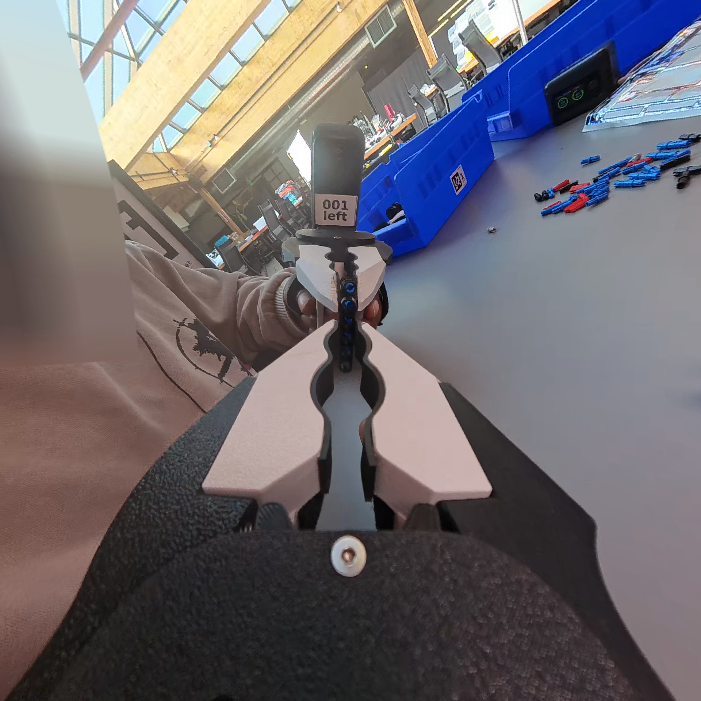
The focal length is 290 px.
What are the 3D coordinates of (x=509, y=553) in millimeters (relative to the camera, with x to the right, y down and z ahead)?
(29, 37, 53)

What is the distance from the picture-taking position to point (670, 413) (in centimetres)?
12.4

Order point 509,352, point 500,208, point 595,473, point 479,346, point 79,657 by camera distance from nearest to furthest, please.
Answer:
1. point 79,657
2. point 595,473
3. point 509,352
4. point 479,346
5. point 500,208

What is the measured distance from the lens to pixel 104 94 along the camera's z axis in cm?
461.7

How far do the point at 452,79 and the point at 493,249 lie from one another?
464.2 centimetres

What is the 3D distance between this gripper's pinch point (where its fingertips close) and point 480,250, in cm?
23.9

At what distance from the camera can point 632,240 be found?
0.665ft

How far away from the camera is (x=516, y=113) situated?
1.530 ft

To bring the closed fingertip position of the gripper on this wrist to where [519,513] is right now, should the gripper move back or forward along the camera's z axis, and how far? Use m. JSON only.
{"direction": "back", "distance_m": 0.093}

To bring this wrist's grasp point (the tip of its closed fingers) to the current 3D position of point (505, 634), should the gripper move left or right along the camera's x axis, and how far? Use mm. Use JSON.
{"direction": "right", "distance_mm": 22}

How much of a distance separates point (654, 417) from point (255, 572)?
166 millimetres

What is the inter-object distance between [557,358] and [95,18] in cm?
714.3

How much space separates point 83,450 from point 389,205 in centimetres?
62.0

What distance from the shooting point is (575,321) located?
7.28 inches

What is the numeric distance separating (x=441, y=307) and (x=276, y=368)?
0.223m

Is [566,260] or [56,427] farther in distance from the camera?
[566,260]

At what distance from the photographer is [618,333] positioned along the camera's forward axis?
0.162m

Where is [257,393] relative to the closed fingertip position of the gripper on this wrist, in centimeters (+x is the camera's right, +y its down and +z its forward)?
(-2.8, 2.7, -6.3)

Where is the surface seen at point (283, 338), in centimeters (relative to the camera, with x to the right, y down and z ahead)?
(-8.8, -1.6, 38.5)

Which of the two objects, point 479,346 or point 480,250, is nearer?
point 479,346

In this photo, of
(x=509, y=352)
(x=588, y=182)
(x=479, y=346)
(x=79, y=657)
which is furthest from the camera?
(x=588, y=182)

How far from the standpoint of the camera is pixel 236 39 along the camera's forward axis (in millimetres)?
4108

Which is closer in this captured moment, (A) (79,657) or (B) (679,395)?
(A) (79,657)

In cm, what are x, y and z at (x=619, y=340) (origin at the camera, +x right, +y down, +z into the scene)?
(14.6, -0.6, 16.0)

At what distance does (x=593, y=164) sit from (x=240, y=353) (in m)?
0.477

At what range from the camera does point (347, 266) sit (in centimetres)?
23.2

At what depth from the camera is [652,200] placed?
0.219m
